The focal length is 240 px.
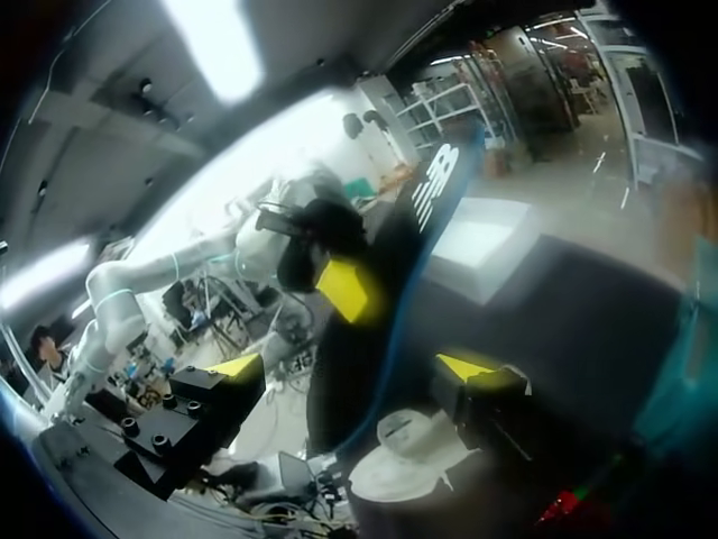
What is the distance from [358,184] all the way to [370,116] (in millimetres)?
3363

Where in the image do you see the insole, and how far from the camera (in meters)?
(381, 302), 0.143 meters

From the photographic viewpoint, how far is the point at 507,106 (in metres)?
2.116

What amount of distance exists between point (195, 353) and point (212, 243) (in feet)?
14.399

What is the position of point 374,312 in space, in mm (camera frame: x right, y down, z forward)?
(14, 26, 146)

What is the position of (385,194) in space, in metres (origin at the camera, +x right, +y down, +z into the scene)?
(0.706, -1.584, 4.741)

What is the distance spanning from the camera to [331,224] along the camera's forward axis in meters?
0.217

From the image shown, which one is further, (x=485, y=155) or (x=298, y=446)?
(x=485, y=155)

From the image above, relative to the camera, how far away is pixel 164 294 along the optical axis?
13.125ft

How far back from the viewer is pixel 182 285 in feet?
14.348

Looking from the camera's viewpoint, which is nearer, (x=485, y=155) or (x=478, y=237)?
(x=478, y=237)

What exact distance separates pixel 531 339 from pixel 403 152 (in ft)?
16.661

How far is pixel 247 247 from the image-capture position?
373mm

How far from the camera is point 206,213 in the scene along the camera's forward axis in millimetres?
3740

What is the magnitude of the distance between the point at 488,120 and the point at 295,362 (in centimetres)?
367.6

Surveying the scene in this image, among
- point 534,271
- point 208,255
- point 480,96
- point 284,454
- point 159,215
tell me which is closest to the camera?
point 534,271

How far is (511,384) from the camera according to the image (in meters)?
0.064

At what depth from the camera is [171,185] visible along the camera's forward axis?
11.334ft
